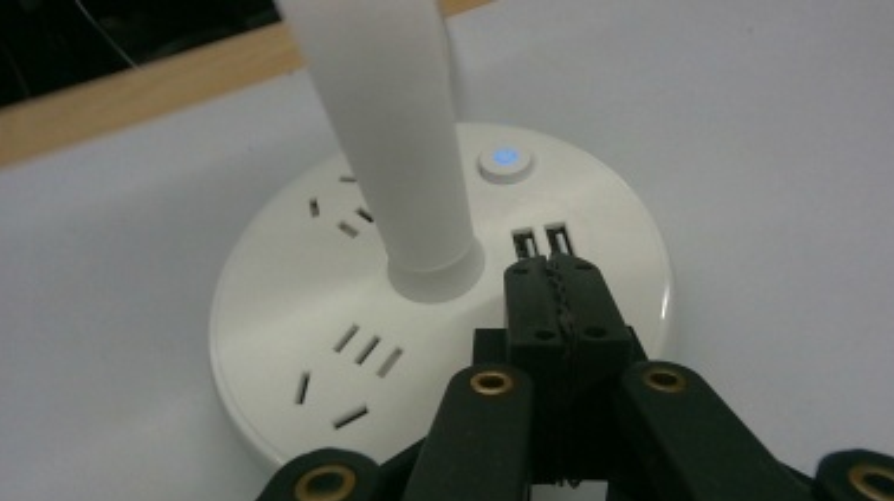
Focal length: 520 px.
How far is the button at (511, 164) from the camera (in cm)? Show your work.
Actual size ≈ 1.5 cm
Endpoints: (478, 164), (533, 164)
Size in pixels = 533 − 478 = 55 px
Depth = focal length × actual size / size in pixels = 520 × 1.5 / 55 = 14.2 cm
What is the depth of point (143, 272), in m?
0.18
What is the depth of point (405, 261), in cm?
11.6
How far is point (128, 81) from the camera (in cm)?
28.9
